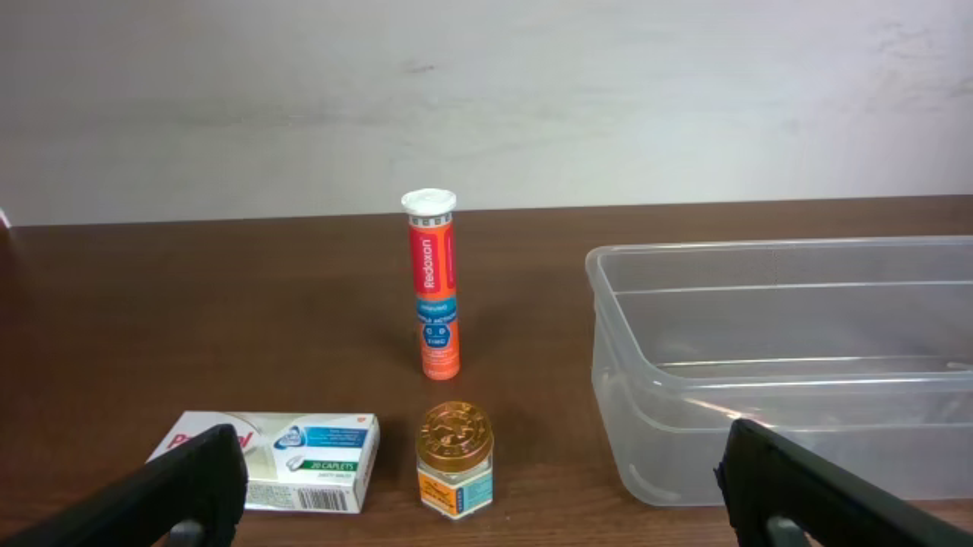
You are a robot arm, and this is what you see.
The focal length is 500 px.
### relative position of the white Panadol box seen at (309, 450) wrt fingertips in gripper coords
97 millimeters left, 131 millimeters down and 126 millimeters forward to reach the white Panadol box seen at (309, 450).

### How far is the gold embossed lid seen at (453, 442) from the end of the gripper fingers?
159 millimeters.

### Gripper needs to go left or right to reach the container seen at (795, 335)?
Right, that's it.

### How far must the jaws travel forward to reach the level of the container seen at (795, 335)?
Approximately 229 millimeters.

